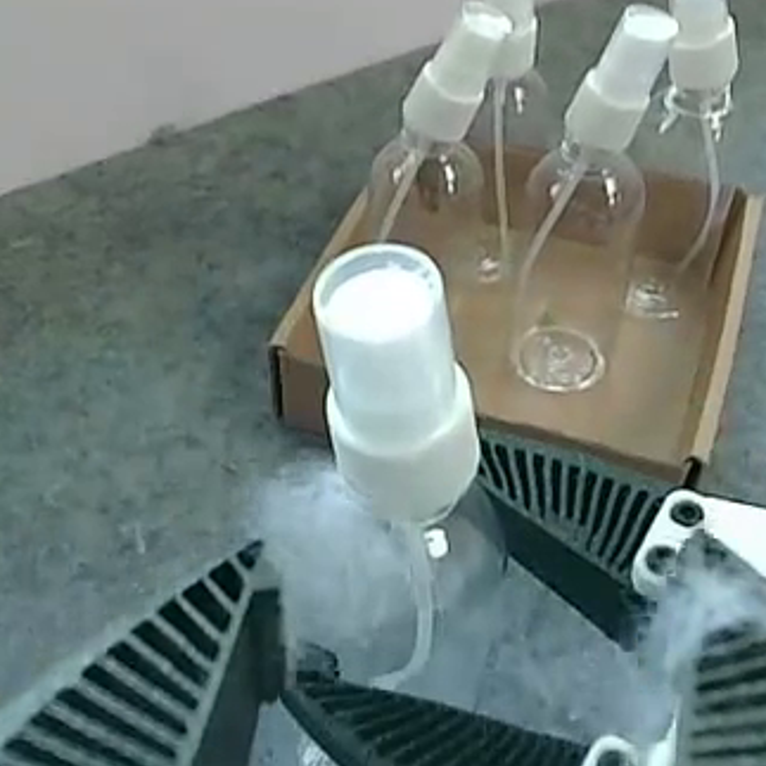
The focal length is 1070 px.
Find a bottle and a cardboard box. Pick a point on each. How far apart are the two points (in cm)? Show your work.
Bottle: pixel (553, 304), depth: about 46.2 cm
Cardboard box: pixel (658, 404), depth: about 41.9 cm
Gap across the image: about 5.3 cm
Depth gap = 46.2 - 41.9 = 4.3 cm
Distance = sqrt(gap across the image^2 + depth gap^2) = sqrt(5.3^2 + 4.3^2) = 6.8 cm
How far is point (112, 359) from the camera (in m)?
0.45
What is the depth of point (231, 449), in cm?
41.2
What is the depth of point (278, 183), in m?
0.54
